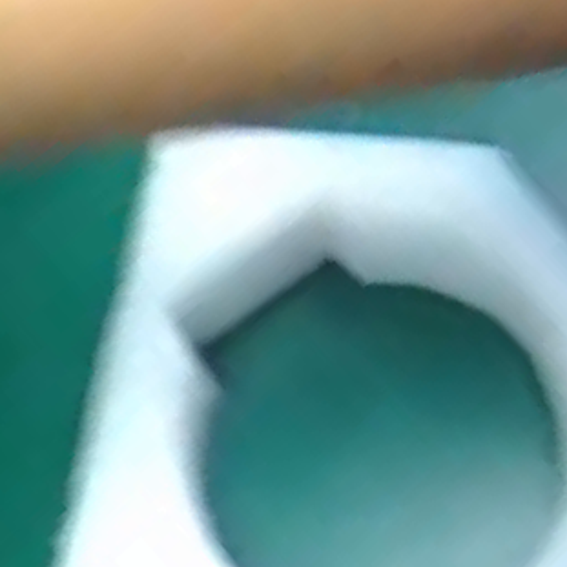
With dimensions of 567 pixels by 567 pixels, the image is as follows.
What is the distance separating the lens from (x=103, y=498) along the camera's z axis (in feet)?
0.877

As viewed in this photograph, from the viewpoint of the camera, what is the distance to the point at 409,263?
29.6cm

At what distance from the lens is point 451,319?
1.042 ft

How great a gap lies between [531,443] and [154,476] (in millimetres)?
103

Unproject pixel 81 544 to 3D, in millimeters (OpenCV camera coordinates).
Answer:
(-40, 52, 264)

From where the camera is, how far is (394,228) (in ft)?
0.931

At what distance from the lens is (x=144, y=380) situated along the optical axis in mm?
277

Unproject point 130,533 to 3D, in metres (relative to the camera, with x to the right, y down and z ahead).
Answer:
(-0.031, 0.050, 0.265)

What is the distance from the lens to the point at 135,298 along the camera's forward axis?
0.921ft

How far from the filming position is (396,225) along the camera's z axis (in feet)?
0.926

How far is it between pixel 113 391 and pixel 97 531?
0.094ft

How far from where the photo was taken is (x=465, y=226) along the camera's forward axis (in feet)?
0.904

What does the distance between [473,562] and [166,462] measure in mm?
91

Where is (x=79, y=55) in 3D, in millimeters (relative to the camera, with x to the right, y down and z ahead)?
(-24, -27, 146)

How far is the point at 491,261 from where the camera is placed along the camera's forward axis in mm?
277
